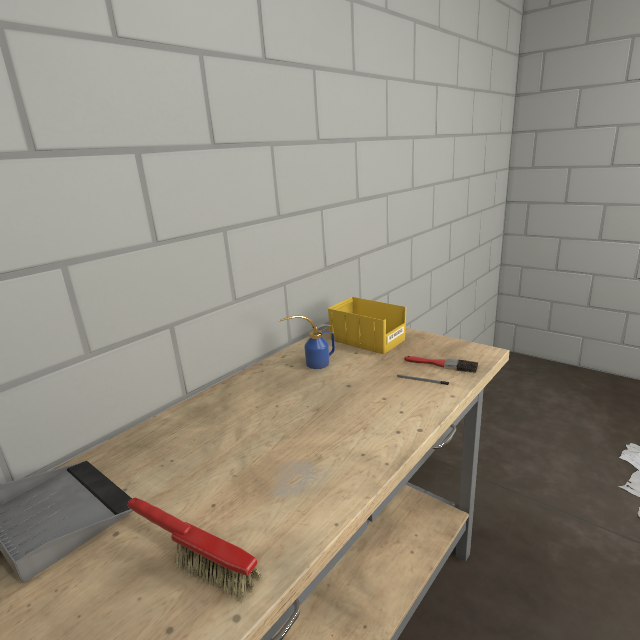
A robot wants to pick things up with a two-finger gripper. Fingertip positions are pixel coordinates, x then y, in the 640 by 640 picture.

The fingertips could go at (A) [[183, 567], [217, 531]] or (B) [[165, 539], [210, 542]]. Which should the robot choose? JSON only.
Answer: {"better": "A", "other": "too_narrow"}

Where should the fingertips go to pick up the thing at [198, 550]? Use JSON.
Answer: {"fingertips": [[174, 559], [205, 526]]}

